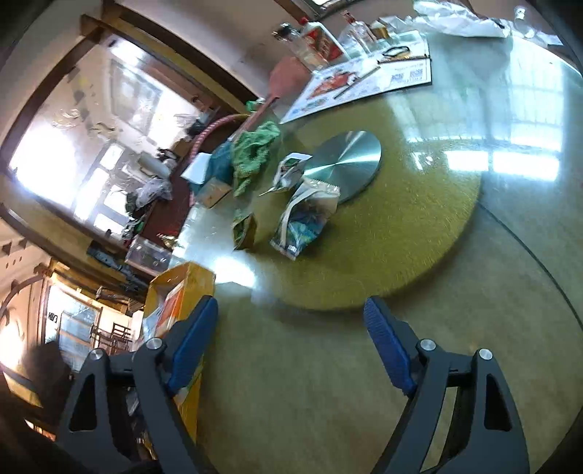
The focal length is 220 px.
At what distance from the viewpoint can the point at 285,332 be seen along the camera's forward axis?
8.66 inches

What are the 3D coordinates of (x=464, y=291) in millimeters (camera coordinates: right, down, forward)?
(127, 37, 123)

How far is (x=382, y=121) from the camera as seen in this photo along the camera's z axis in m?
0.230

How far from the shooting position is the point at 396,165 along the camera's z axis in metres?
0.192

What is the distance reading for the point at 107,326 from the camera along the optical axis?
123.94 inches

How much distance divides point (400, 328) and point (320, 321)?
125mm

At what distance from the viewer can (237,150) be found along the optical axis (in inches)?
15.10

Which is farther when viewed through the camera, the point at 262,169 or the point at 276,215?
the point at 262,169

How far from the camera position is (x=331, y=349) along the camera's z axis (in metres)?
0.178

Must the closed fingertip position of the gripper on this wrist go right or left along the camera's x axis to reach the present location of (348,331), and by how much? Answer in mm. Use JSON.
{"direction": "right", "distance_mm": 49}

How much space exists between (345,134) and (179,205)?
4.085 feet

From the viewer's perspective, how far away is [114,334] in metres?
3.108

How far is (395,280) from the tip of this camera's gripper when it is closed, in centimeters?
8.1

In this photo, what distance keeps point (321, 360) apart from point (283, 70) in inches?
27.91

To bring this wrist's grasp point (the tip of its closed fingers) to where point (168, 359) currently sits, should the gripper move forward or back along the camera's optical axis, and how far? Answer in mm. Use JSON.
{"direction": "back", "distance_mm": 62}

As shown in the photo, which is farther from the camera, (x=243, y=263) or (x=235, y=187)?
(x=235, y=187)

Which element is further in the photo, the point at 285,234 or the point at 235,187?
the point at 235,187

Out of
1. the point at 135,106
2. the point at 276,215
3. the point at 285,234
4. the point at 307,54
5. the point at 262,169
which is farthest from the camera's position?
the point at 135,106

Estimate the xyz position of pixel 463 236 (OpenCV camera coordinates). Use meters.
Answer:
(0.137, -0.003, 0.137)

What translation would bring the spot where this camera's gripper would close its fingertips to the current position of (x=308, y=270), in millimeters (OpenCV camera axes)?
(18, -8, 86)

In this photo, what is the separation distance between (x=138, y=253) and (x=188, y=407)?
1.461ft

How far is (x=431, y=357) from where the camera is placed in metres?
0.062

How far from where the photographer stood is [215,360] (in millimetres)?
272

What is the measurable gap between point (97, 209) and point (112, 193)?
421mm

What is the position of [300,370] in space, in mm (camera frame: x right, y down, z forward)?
(10, 123, 187)

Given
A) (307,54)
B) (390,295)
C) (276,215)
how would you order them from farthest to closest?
(307,54)
(276,215)
(390,295)

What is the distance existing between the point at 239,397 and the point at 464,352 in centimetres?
23.5
